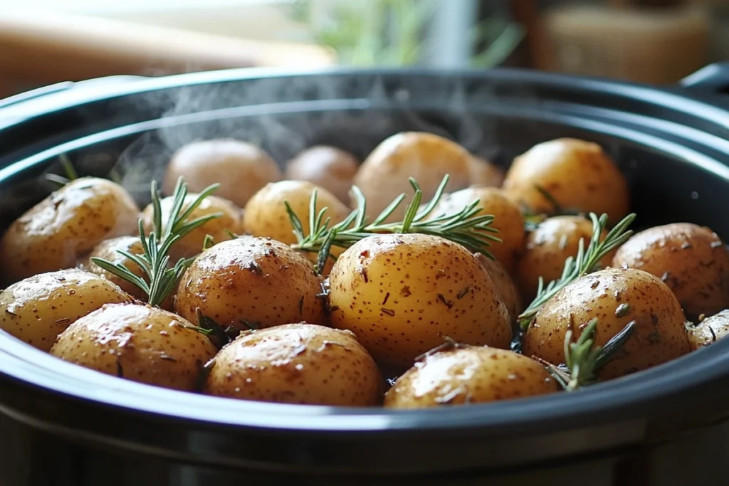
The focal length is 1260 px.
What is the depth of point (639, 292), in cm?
39.2
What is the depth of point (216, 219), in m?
0.468
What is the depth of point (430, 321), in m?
0.384
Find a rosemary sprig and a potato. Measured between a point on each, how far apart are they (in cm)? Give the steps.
Rosemary sprig: at (411, 223), depth ≈ 42.6 cm
Potato: at (415, 297), depth ≈ 38.4 cm
Difference across the image ≈ 2.3 cm
Depth difference = 42.6 - 38.4 = 4.2 cm
Straight-line distance = √(difference across the image² + depth difference²) = √(2.3² + 4.2²) = 4.8 cm
